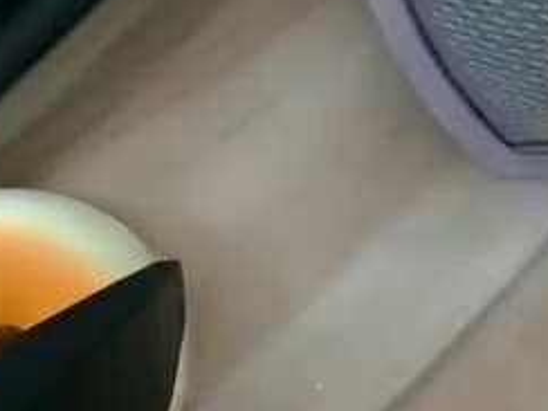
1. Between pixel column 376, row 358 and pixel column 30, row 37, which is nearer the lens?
Pixel column 30, row 37
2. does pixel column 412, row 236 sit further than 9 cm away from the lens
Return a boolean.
True
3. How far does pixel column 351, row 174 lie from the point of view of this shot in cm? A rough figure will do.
20 cm
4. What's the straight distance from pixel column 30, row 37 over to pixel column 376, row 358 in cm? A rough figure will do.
12 cm
